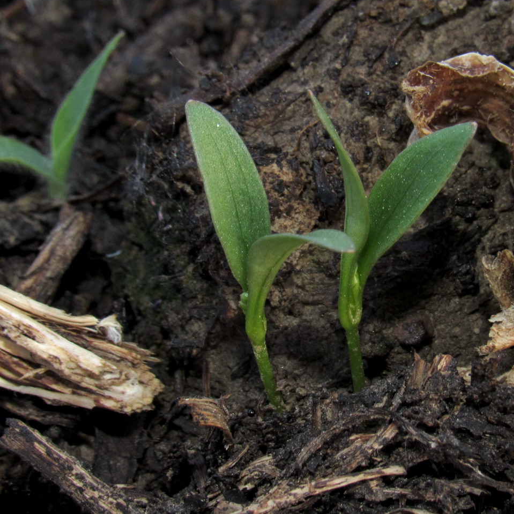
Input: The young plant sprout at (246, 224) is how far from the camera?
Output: 8.6 centimetres
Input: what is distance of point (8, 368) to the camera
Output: 9.1 centimetres
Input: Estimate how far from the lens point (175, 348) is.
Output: 10.0 centimetres
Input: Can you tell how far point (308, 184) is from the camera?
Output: 10.0 centimetres
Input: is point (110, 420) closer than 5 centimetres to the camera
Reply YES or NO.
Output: NO
